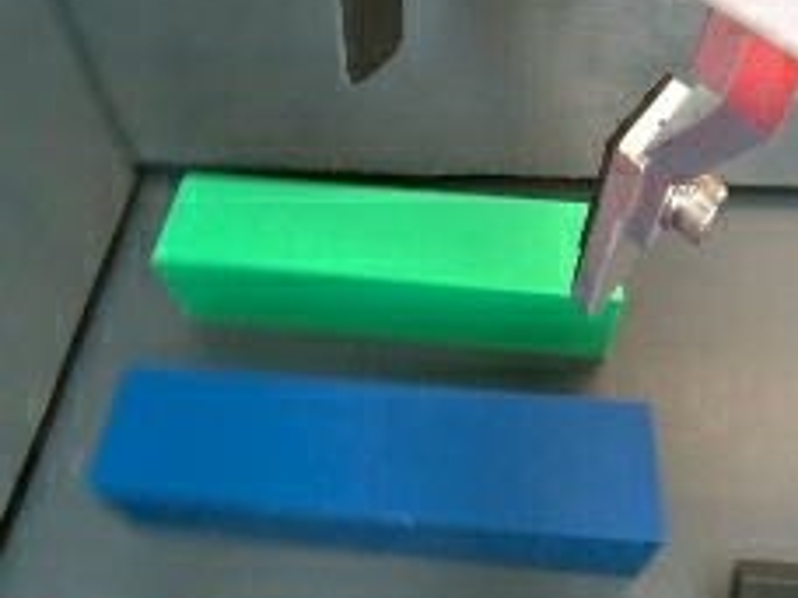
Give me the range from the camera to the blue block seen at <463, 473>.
Depth: 18.7 cm.
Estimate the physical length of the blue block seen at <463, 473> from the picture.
It's about 19.8 cm long.
